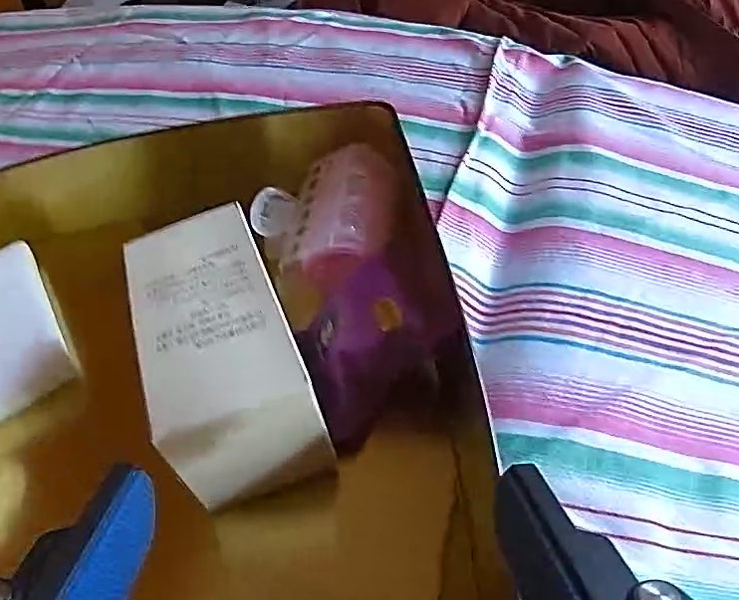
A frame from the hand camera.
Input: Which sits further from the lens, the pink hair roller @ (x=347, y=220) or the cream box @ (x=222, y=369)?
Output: the pink hair roller
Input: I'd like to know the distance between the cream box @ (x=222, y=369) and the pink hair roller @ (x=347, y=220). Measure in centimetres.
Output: My estimate is 9.3 cm.
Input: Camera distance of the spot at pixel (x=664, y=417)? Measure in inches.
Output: It's roughly 8.9 in from the lens.
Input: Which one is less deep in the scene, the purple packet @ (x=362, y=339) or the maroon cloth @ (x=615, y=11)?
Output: The purple packet is closer to the camera.
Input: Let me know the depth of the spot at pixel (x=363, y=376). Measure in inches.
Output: That's 8.4 in.
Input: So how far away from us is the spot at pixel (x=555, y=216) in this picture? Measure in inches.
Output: 11.9 in from the camera.
